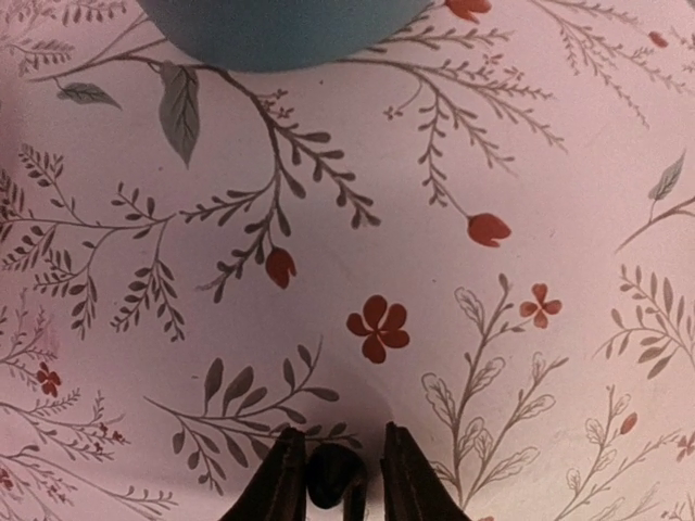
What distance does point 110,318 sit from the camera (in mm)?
104

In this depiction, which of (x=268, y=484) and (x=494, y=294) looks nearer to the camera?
(x=268, y=484)

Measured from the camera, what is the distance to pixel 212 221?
10.1cm

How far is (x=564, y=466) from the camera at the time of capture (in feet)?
0.291

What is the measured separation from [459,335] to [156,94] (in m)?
0.120

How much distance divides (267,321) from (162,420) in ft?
0.168

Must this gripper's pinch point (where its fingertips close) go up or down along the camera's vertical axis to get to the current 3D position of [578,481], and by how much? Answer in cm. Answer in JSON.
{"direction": "down", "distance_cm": 2.1}

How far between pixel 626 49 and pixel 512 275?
9.5cm

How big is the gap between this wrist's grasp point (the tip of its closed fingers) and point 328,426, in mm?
7

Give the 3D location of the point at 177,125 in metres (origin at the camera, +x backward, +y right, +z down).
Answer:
(-0.104, -0.052, -0.041)

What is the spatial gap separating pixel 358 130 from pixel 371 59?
24 mm

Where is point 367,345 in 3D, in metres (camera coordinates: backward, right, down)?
(-0.096, 0.006, 0.024)

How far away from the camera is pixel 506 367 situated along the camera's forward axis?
0.303ft

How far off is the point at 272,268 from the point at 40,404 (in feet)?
0.389

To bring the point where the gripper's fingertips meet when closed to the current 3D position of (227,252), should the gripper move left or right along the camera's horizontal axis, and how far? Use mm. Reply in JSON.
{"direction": "left", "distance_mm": 33}

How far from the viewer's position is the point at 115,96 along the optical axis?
10.7 centimetres

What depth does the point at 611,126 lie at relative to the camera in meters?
0.091

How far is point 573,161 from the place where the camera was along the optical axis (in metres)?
0.092

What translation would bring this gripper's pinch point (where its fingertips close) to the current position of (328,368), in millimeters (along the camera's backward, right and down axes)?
(-3, -5, -21)

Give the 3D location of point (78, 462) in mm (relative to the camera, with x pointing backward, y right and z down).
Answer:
(-105, -105, 82)

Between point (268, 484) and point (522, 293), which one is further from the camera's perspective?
point (522, 293)

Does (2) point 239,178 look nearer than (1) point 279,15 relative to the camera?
No

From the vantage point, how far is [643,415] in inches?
3.40

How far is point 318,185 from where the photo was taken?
99 mm

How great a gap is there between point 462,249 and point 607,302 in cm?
4.9
